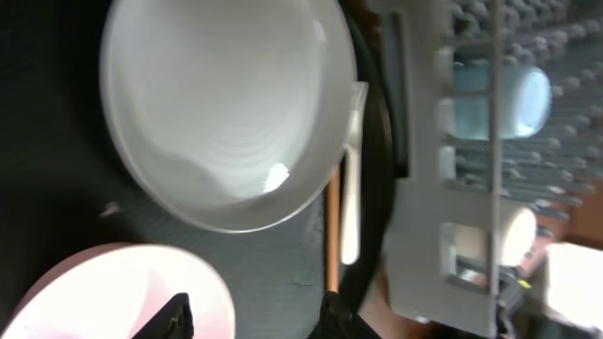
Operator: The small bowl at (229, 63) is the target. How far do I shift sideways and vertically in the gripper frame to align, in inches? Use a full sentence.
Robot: To center the small bowl at (229, 63) on the tool axis, the gripper moves 0.7 inches to the left and 1.4 inches up.
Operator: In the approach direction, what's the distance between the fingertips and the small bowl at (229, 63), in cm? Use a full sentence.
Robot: The along-axis distance from the fingertips to the small bowl at (229, 63) works out to 17.7 centimetres.
